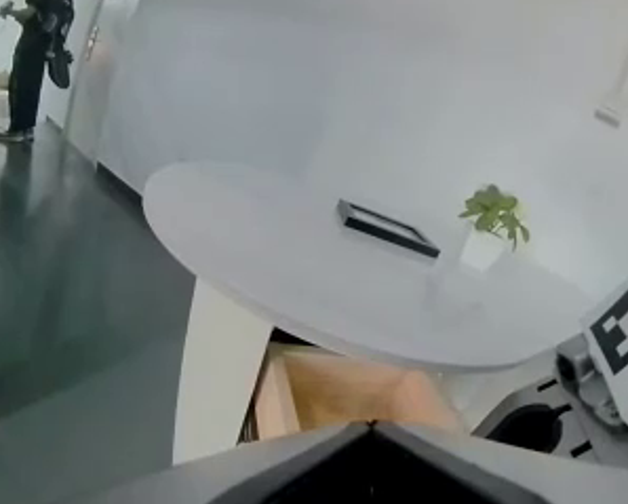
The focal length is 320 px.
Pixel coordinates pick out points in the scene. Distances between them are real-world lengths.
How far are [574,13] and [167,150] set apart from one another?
2141mm

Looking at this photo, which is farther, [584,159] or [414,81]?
[414,81]

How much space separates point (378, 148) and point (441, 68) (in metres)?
0.39

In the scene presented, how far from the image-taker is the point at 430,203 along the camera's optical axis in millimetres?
1103

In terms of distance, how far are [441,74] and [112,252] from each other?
1.78 metres

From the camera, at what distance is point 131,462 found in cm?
76.5

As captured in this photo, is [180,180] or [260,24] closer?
[180,180]

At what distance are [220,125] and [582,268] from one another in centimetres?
176.4

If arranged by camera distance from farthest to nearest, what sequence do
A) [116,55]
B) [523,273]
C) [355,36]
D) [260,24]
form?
[116,55], [260,24], [355,36], [523,273]

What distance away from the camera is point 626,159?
714 mm

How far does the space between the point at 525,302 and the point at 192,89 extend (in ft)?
6.46

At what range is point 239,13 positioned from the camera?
1517 mm

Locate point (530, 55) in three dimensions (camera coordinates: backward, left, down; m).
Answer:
(-0.846, -0.711, -0.698)

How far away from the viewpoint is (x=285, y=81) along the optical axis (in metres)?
1.39

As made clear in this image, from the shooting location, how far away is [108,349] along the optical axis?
1.10 metres

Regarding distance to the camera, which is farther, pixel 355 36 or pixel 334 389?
pixel 355 36

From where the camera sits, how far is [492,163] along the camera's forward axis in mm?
968

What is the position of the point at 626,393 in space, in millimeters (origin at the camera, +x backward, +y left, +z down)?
(-106, -157, 72)

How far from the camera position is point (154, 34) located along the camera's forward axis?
6.407 feet

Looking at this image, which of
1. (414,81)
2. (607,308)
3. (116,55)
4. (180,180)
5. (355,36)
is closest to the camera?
(607,308)

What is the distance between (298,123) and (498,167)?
2.822 ft

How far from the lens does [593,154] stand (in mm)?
777

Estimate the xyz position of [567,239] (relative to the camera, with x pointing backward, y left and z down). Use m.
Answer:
(-0.852, -0.835, -0.053)
